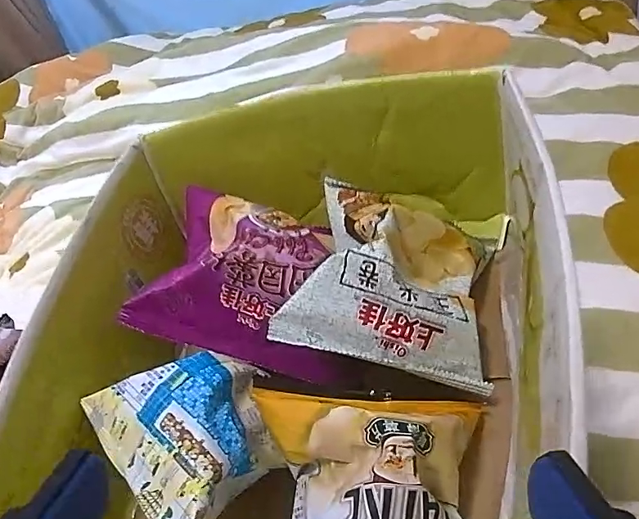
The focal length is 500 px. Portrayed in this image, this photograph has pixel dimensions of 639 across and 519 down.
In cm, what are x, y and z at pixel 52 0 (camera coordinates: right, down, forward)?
(-90.3, -92.0, 139.1)

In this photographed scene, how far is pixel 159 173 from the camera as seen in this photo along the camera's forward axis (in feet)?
1.114

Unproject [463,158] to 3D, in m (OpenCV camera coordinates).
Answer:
(0.089, -0.064, 0.301)

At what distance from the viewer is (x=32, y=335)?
0.237 meters

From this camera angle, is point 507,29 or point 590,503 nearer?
point 590,503

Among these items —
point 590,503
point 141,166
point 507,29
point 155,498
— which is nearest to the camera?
point 590,503

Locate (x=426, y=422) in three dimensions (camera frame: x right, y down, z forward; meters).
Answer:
(0.045, 0.067, 0.199)

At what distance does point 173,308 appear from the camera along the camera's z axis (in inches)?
10.79

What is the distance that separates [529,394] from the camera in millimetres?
209

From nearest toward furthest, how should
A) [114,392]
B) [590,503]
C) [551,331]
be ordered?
[590,503] → [551,331] → [114,392]

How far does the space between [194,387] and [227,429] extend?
0.087 ft

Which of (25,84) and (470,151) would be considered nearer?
(470,151)

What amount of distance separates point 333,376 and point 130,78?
107.8 cm

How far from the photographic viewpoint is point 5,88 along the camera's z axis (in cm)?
117.6

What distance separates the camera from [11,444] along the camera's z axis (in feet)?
0.684

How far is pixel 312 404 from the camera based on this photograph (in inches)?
8.47

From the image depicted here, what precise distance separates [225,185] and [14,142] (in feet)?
3.661

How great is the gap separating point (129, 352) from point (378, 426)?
0.584 feet

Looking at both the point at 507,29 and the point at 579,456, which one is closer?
the point at 579,456

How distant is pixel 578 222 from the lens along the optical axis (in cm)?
55.7

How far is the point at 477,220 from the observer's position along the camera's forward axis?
12.76 inches

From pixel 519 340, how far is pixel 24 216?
102.0 centimetres

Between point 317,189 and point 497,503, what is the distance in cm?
22.7
